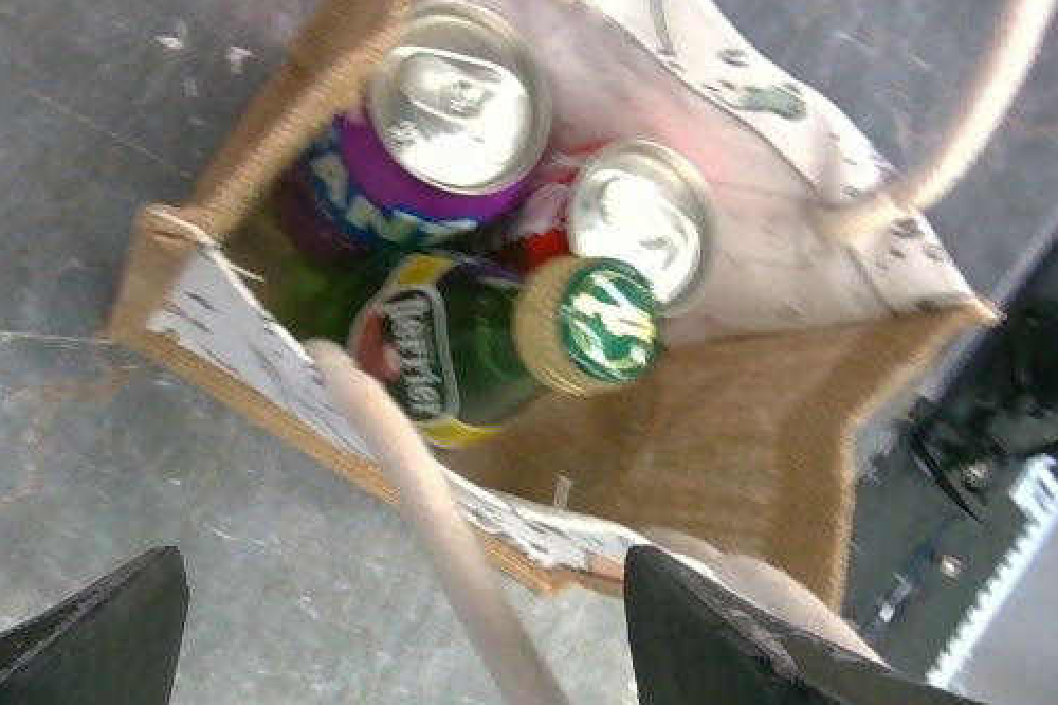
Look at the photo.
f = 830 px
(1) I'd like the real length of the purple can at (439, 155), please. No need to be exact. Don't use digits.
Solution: Nine centimetres.
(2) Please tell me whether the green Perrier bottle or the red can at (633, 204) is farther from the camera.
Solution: The red can.
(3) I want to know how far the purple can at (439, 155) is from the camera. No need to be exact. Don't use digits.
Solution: Twenty-three centimetres.
